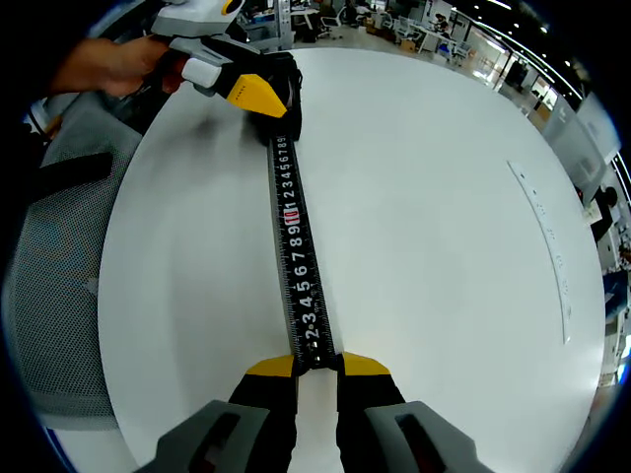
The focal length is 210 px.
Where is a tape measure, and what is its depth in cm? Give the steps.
Position in the image: (301, 286)
Opposite edges: (277, 256), (314, 249)
Span in pixels = sqrt((314 - 277)^2 + (256 - 249)^2) = 38 px
Real span: about 2.3 cm
Distance = focal length * real span / span in pixels = 210 * 2.3 / 38 = 12.7 cm
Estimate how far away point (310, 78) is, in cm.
24.6
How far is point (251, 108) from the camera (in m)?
0.13
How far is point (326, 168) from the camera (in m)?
0.18
